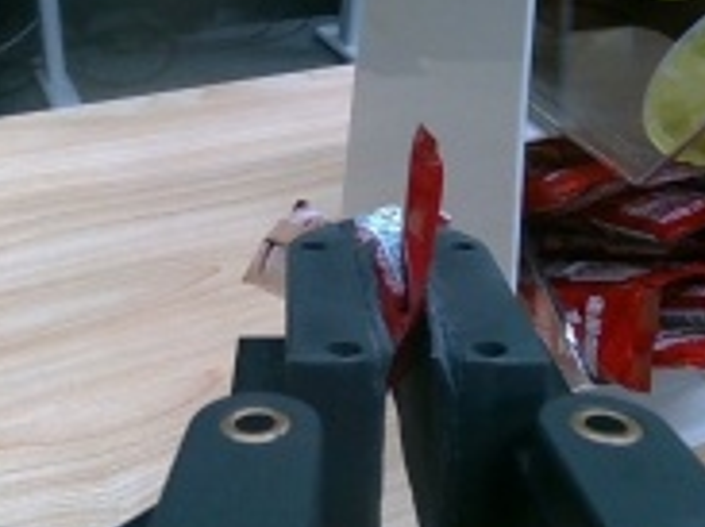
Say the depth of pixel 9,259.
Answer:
Around 362 mm.
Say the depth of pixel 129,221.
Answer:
Around 395 mm.
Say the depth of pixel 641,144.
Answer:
Around 205 mm.
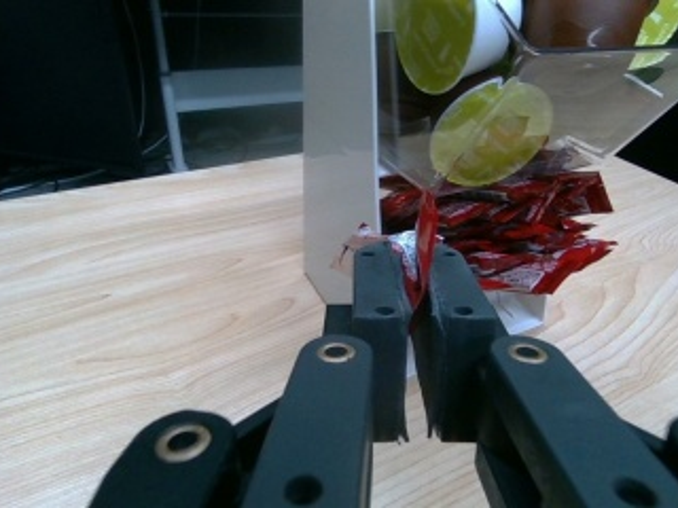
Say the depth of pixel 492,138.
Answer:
Around 194 mm.
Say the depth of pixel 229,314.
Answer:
Around 327 mm.
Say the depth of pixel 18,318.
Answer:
Around 313 mm.
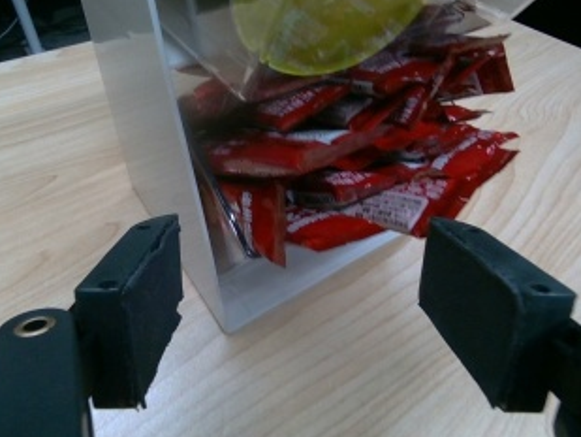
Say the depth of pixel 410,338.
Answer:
Around 214 mm.
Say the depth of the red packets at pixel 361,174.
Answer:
Around 145 mm.
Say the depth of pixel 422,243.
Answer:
Around 258 mm.
